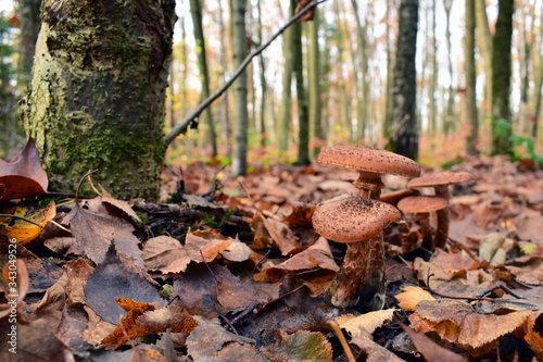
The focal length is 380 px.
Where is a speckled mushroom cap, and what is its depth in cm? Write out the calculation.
Location: (369, 160)
Edge pixels: (320, 152), (419, 169)
Size in the image = √((419 - 320)² + (169 - 152)²) = 100 px
Actual size ≈ 6.5 cm
Depth = focal length × actual size / size in the image = 380 × 6.5 / 100 = 24.7 cm
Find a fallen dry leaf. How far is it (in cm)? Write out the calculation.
Location: (465, 323)
Edge pixels: (409, 316), (521, 325)
Size in the image = √((521 - 409)² + (325 - 316)²) = 112 px
Actual size ≈ 6.6 cm
Depth = focal length × actual size / size in the image = 380 × 6.6 / 112 = 22.4 cm
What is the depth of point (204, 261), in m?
0.26
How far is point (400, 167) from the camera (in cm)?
24.6
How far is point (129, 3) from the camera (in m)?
0.32
